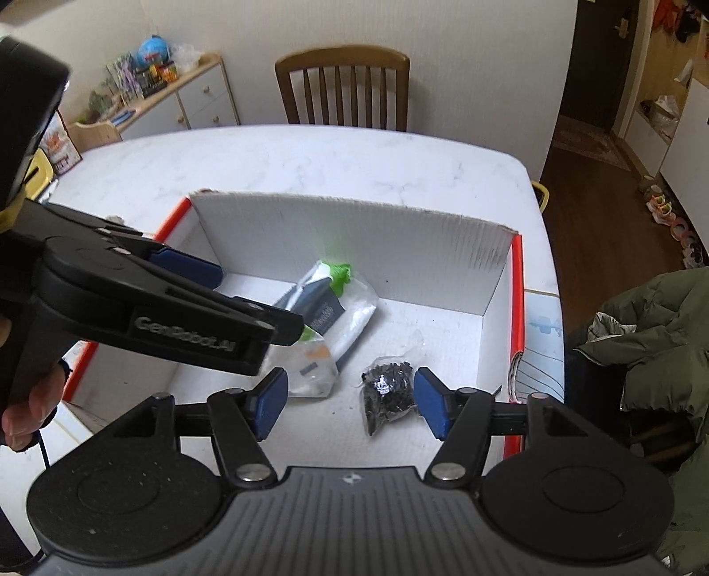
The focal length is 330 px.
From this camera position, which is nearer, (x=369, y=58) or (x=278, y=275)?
(x=278, y=275)

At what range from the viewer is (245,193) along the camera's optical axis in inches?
9.97

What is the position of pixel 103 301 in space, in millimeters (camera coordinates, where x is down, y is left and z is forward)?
(1, 67, 72)

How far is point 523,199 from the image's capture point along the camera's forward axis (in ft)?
1.266

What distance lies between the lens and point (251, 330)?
112 mm

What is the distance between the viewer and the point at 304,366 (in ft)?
0.813

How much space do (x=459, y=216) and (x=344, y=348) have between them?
0.138m

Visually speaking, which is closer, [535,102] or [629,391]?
[629,391]

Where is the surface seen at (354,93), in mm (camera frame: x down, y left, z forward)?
(-688, -10, 982)

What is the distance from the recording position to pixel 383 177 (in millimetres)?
427

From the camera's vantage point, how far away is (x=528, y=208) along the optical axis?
376 mm

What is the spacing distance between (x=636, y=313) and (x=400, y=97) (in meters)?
0.892

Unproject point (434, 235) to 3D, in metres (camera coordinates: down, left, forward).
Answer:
(-0.044, -0.060, 0.234)

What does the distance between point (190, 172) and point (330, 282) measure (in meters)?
0.404

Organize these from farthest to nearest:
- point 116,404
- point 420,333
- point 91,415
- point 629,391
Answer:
point 629,391, point 420,333, point 116,404, point 91,415

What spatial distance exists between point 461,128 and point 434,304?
1055 millimetres

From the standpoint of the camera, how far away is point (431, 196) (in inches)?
15.64

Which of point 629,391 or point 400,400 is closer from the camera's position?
point 400,400

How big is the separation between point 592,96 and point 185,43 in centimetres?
280.2

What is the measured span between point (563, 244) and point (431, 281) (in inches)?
55.41

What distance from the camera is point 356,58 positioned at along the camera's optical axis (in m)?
0.858

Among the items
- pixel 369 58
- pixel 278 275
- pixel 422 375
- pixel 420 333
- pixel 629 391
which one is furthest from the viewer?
pixel 369 58

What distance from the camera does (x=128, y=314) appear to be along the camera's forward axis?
7.8 cm
